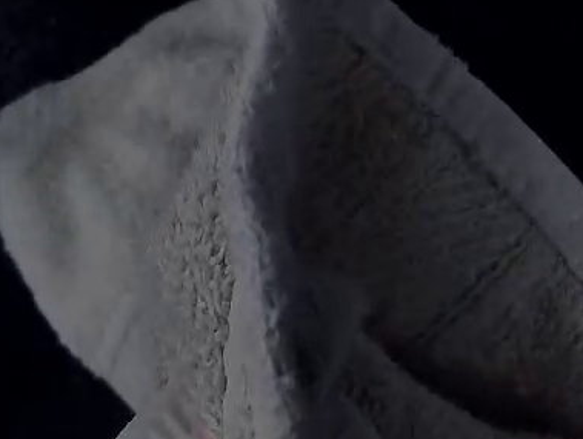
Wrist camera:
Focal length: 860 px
Q: What distance separates the spot at (25, 43) from the camera?
A: 11.5 inches
Q: How much distance separates the camera from the spot at (13, 40)?
A: 11.7 inches
Q: distance from camera to the spot at (11, 90)?
A: 11.3 inches
